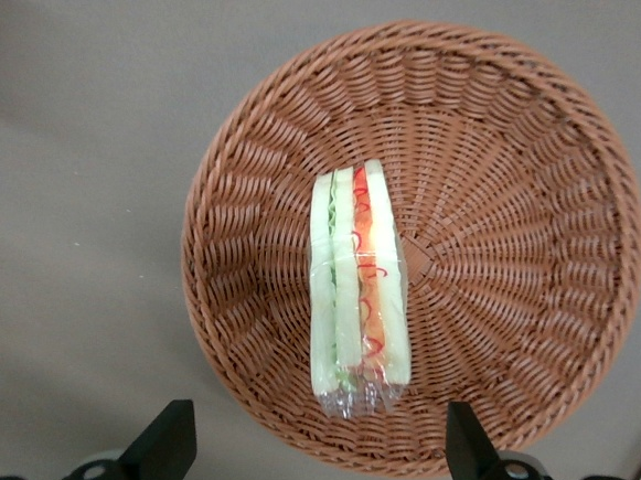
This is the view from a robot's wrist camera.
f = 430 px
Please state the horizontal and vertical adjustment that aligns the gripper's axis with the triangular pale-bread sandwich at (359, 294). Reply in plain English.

To aim the arm at the triangular pale-bread sandwich at (359, 294), jog it 1.4cm right and 2.9cm up.

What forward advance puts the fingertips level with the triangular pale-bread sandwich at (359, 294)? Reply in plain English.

Only counting the approach direction, the triangular pale-bread sandwich at (359, 294) is forward of the fingertip plane by 7.1cm.

